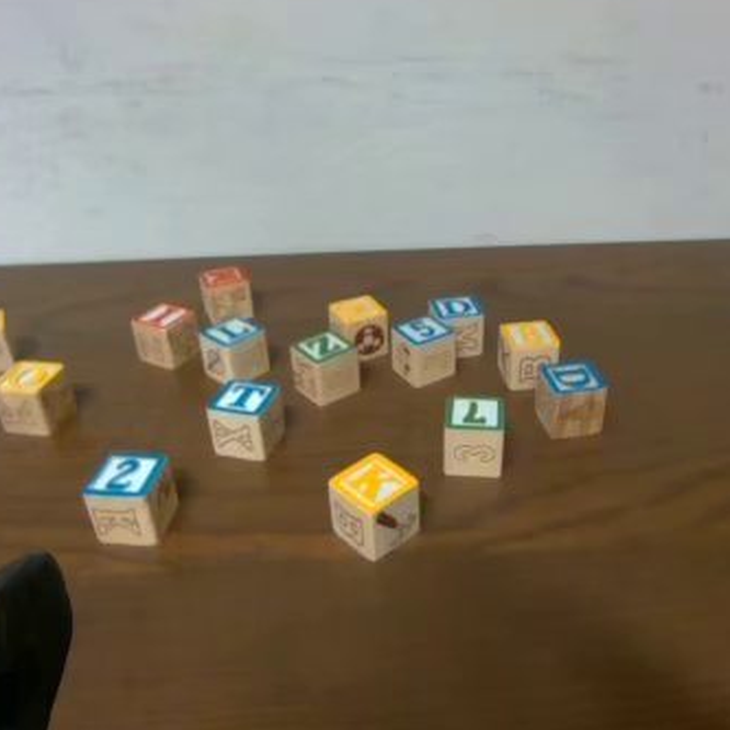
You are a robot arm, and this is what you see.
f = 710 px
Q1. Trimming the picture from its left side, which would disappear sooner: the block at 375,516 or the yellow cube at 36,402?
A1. the yellow cube

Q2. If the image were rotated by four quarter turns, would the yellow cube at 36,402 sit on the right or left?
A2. left

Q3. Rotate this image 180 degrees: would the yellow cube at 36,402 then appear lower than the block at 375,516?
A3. yes

